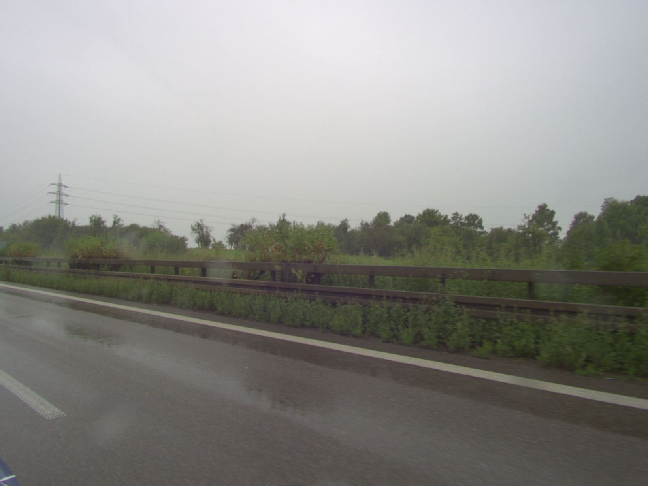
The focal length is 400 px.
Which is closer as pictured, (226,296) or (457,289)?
(457,289)

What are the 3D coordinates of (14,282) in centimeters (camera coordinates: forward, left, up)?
(1849, 1494, -183)

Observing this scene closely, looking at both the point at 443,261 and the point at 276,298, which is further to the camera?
the point at 276,298

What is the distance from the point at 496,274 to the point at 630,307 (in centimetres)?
157

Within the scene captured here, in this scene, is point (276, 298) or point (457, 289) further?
point (276, 298)

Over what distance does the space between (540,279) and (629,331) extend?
1188 mm

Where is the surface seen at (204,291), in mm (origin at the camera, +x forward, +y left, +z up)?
(10159, 3068, -1204)

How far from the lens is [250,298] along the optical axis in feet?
29.3

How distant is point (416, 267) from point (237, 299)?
14.5 feet

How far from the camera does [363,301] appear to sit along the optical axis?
724cm

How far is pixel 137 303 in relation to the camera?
1128 centimetres

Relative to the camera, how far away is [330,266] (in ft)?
26.7

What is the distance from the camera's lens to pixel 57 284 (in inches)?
598

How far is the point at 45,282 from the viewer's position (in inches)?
633

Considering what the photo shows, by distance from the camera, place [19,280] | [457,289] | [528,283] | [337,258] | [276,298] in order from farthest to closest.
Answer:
[19,280], [337,258], [276,298], [457,289], [528,283]

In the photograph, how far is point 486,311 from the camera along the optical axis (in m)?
6.10

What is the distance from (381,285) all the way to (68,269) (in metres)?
16.2

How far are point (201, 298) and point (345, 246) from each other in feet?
12.7

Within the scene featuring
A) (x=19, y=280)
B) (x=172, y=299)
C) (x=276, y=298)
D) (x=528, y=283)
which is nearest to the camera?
(x=528, y=283)

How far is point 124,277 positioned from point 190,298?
409cm

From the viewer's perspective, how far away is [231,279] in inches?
376

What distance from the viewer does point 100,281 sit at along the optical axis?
1320 cm

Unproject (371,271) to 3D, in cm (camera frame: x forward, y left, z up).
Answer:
(749, -86, -51)
